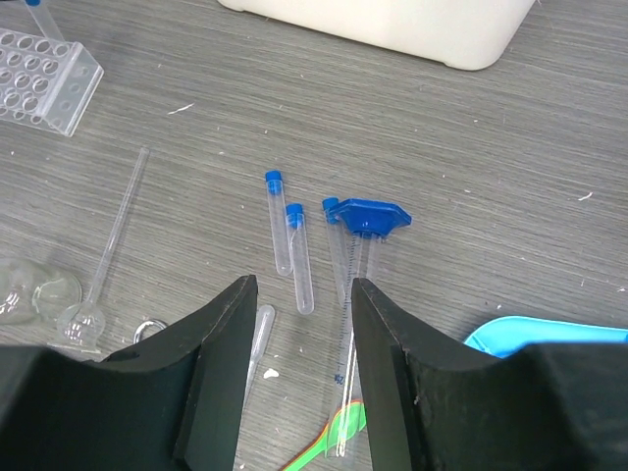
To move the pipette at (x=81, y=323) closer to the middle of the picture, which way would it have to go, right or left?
Right
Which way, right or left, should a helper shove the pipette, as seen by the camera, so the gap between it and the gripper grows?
Left
